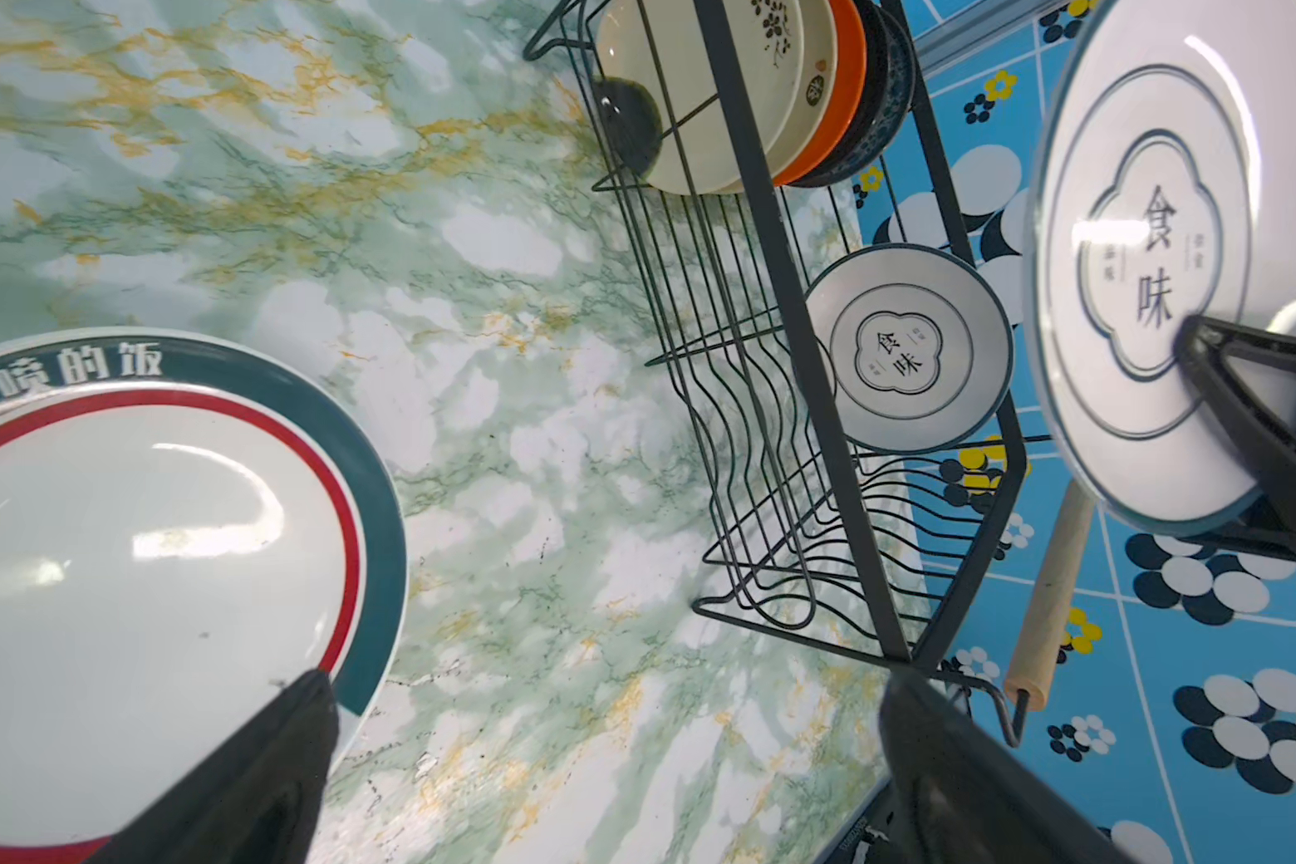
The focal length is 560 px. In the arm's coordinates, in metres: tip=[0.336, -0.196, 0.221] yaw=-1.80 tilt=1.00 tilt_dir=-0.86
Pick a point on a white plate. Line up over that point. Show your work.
White plate: pixel (1194, 210)
Spot straight below the gripper: (282, 615)
Gap right in the image: about 0.189 m
Gap up in the image: about 0.126 m
Image right, in the arm's axes = (cos(yaw), sin(yaw)) = (cos(-1.80), sin(-1.80)) = (-0.227, -0.974)
Image up, in the arm's axes = (-sin(yaw), cos(yaw)) = (0.974, -0.227)
Move = gap right * image right + gap up * image up = 0.189 * (-0.227, -0.974) + 0.126 * (0.974, -0.227) = (0.080, -0.213) m
New position = tip + move = (0.336, -0.196) + (0.080, -0.213) = (0.416, -0.409) m
Length of the move = sqrt(0.080^2 + (-0.213)^2) = 0.228 m
Lined up to begin with (within 0.02 m)? 0.228 >= 0.02, so no
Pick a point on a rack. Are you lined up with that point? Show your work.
Rack: pixel (856, 546)
Spot straight below the gripper: (282, 615)
Gap right in the image: about 0.227 m
Gap up in the image: about 0.026 m
Image right, in the arm's axes = (cos(yaw), sin(yaw)) = (cos(-1.80), sin(-1.80)) = (-0.227, -0.974)
Image up, in the arm's axes = (-sin(yaw), cos(yaw)) = (0.974, -0.227)
Move = gap right * image right + gap up * image up = 0.227 * (-0.227, -0.974) + 0.026 * (0.974, -0.227) = (-0.026, -0.227) m
New position = tip + move = (0.336, -0.196) + (-0.026, -0.227) = (0.310, -0.423) m
Length of the move = sqrt((-0.026)^2 + (-0.227)^2) = 0.228 m
Lined up (within 0.02 m)? 0.228 >= 0.02, so no
